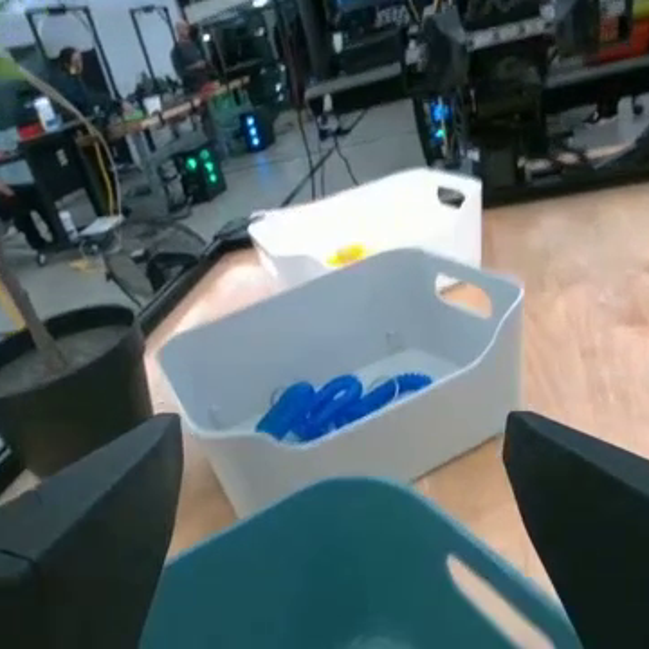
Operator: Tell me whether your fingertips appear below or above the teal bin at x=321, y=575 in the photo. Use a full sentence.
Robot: The fingertips appear above the teal bin at x=321, y=575 in the photo.
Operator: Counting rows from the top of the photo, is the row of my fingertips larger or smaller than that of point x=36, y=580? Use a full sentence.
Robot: The row number is smaller for the fingertips.
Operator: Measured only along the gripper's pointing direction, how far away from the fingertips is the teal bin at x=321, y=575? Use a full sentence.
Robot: The forward distance from the fingertips along the tool axis to the teal bin at x=321, y=575 is 86 millimetres.
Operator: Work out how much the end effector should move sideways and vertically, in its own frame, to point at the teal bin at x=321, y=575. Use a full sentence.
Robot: In gripper coordinates, pointing the fingers straight at the teal bin at x=321, y=575 calls for a shift of 4 millimetres to the right and 114 millimetres down.
